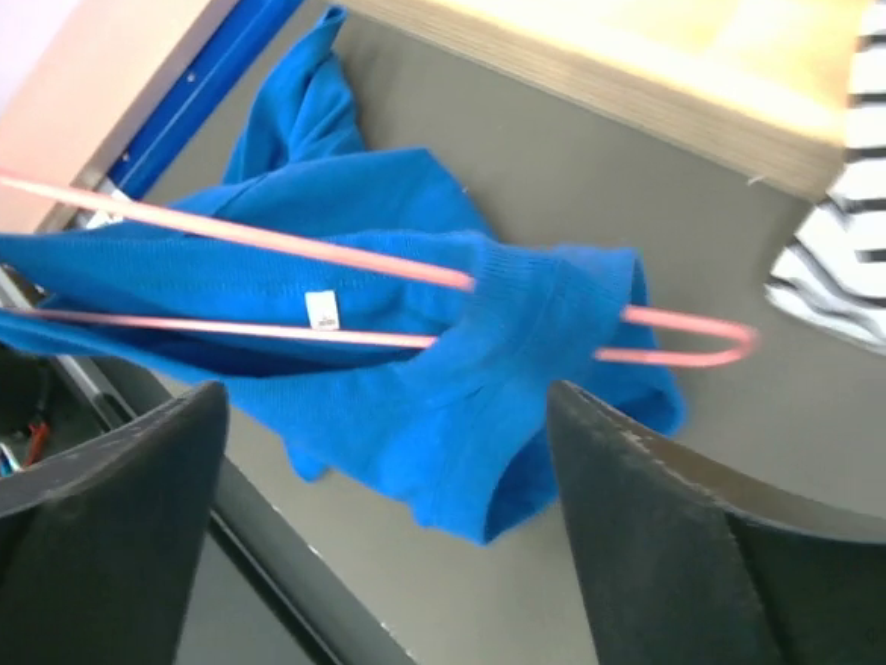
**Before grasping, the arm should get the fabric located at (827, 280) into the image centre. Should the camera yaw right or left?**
right

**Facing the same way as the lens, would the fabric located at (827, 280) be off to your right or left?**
right

